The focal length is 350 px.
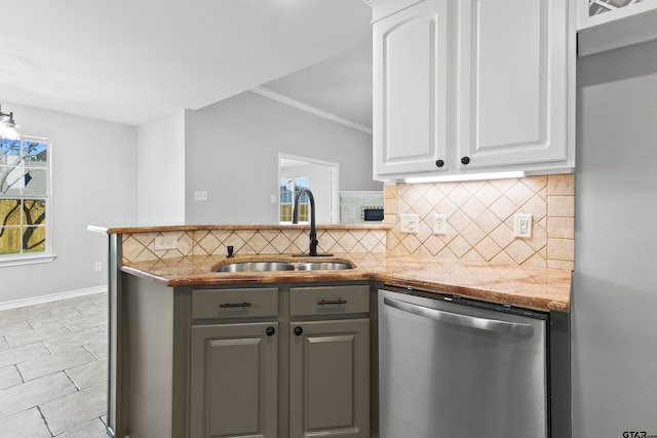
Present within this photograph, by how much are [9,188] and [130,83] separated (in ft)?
7.34

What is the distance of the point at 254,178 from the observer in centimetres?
496

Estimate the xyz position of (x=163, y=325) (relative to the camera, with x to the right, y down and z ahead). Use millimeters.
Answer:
(-704, 456, 1500)

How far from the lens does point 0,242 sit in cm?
428

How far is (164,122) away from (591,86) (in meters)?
4.69

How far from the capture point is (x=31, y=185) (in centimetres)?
447

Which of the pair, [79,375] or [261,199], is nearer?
[79,375]

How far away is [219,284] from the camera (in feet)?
4.80

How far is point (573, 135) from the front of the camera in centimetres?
135

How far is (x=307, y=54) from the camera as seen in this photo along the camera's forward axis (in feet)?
10.1

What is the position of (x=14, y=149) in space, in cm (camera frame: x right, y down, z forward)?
(-388, -86, 434)

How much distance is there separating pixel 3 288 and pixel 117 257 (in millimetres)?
3779

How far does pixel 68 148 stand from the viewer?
471cm

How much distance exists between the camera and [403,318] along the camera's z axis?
141cm

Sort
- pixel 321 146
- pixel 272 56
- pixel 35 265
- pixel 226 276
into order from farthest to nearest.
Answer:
pixel 321 146 → pixel 35 265 → pixel 272 56 → pixel 226 276

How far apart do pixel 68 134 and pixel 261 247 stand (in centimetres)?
420

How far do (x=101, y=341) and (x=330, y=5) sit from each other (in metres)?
3.37

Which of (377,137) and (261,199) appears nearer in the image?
(377,137)

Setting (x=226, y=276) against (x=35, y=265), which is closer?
(x=226, y=276)

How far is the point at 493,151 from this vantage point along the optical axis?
151 centimetres

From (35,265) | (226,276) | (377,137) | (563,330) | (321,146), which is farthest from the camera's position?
(321,146)

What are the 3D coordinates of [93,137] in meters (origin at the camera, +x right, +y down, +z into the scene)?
(-3.31, -1.14, 4.96)

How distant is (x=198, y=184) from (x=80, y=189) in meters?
1.82
